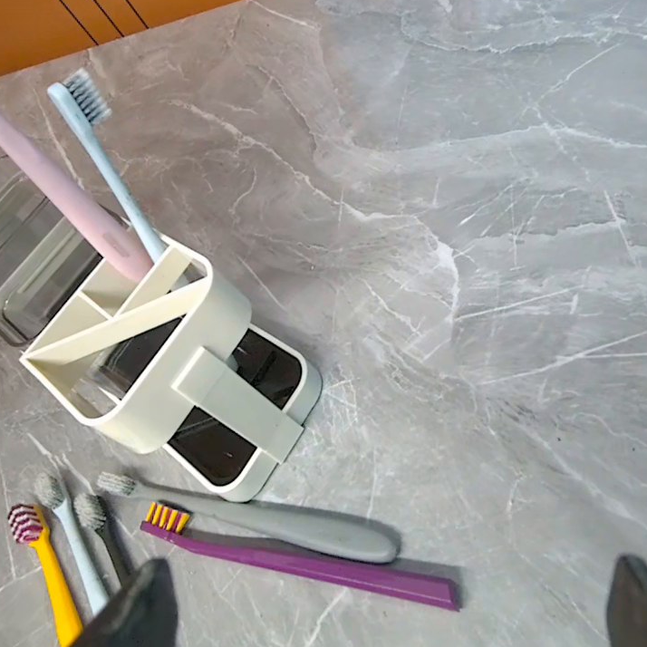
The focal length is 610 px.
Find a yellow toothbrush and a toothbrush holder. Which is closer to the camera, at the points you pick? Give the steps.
Yellow toothbrush: pixel (26, 521), depth: about 35.2 cm
Toothbrush holder: pixel (189, 378), depth: about 26.3 cm
Depths: 26.3 < 35.2
Closer to the camera: toothbrush holder
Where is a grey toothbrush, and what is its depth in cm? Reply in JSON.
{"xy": [323, 533], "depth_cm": 30.2}
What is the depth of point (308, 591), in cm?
29.4
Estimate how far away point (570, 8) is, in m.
0.453
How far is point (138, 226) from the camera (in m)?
0.282
